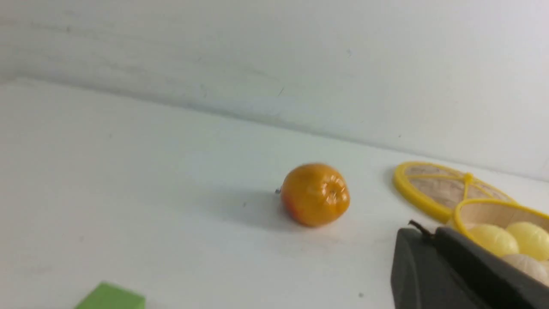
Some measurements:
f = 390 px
Which would the camera see as farther away: the point at [151, 17] or the point at [160, 142]?
=> point at [151, 17]
please estimate depth for the point at [121, 97]
(Unit: centimetres) Number only.
=> 72.3
Camera-to-point at [73, 157] range (centimetres)? Number only.
=> 48.3
What's the z-distance of the point at [489, 62] from the camera (centimetres)? Number only.
=> 73.5
